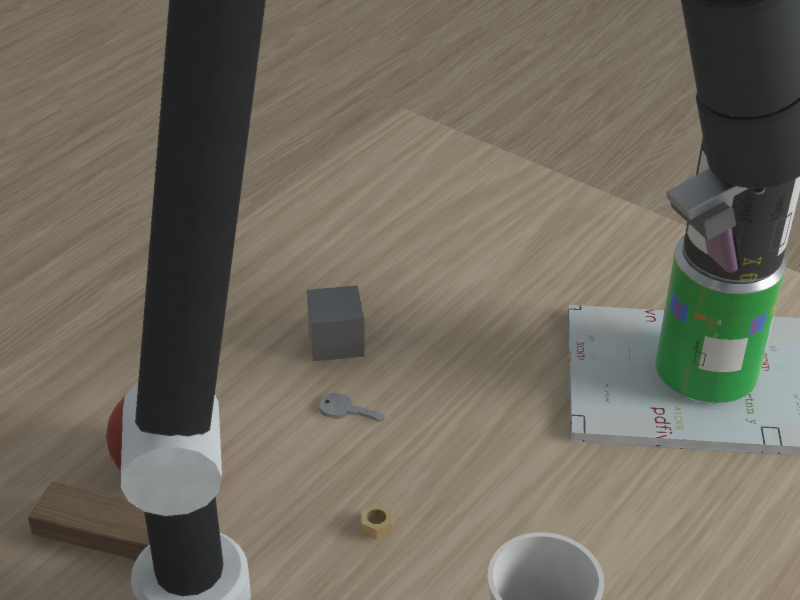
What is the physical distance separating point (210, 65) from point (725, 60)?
22.8 centimetres

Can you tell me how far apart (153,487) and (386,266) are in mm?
411

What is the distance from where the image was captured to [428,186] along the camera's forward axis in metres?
1.182

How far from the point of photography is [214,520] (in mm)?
779

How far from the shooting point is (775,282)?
0.902m

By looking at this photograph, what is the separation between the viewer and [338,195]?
1.171 meters

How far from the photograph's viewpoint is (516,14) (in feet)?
10.839

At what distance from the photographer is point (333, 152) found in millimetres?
2837

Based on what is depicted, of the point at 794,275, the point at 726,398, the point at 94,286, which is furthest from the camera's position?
the point at 94,286

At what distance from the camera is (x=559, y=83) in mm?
3058

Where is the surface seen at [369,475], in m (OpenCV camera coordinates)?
(-0.021, 0.119, 0.922)

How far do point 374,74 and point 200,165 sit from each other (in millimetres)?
2514

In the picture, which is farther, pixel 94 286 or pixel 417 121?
pixel 94 286

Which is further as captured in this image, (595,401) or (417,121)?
(417,121)

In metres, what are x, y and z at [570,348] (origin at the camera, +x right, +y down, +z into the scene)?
(0.127, 0.036, 1.008)

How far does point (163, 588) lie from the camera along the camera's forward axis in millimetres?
804

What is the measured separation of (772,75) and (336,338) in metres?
0.461

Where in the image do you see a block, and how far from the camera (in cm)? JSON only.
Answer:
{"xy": [90, 520], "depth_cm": 86.6}

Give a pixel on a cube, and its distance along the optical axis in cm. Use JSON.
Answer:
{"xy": [336, 323], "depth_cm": 98.8}
